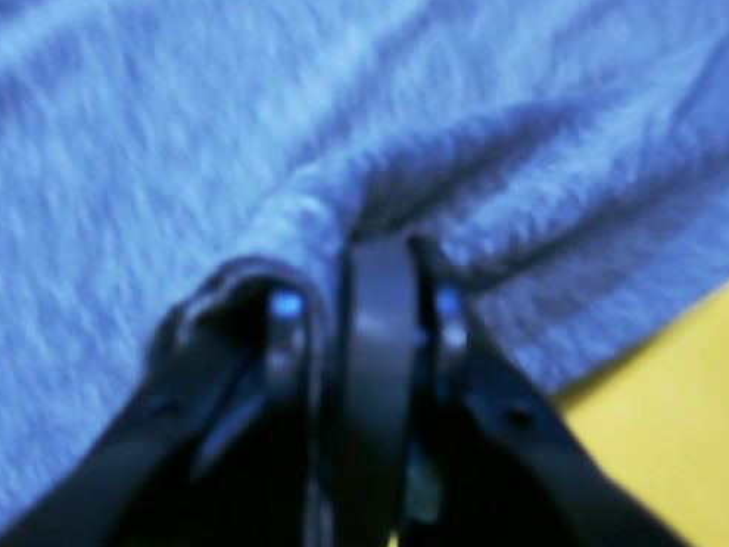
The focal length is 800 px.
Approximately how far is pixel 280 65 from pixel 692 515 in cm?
19.2

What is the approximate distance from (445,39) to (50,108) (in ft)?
0.412

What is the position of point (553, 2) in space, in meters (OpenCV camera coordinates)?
(0.066, -0.094, 0.288)

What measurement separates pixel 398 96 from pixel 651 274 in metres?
0.103

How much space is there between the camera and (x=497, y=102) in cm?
26.7

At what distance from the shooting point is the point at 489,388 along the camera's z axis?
0.089m

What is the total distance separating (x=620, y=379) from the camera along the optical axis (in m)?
0.257

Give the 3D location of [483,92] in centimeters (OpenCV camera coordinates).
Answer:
(3.9, -5.9, 26.7)

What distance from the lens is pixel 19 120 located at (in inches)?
8.41

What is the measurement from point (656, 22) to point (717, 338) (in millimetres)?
118

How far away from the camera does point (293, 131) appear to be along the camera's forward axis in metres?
0.239

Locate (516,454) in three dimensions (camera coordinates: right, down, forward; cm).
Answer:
(1.5, 1.8, 7.7)

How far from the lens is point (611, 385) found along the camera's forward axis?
25.5 cm

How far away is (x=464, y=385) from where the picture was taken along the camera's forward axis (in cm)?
8.9

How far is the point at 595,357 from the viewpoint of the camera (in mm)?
253

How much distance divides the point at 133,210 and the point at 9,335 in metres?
0.046

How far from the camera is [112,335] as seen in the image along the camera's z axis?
0.200 metres
